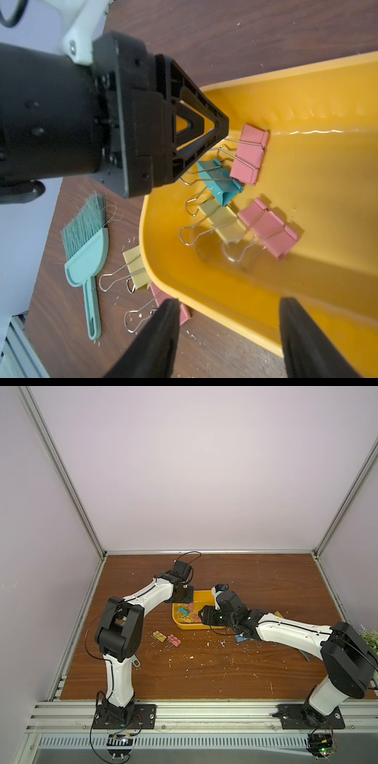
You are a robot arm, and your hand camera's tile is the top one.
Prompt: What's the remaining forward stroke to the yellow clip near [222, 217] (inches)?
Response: approximately 4.6 in

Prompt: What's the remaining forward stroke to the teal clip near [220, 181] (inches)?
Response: approximately 5.5 in

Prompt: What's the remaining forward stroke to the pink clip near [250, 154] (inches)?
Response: approximately 5.7 in

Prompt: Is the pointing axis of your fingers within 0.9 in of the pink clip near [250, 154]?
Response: nope

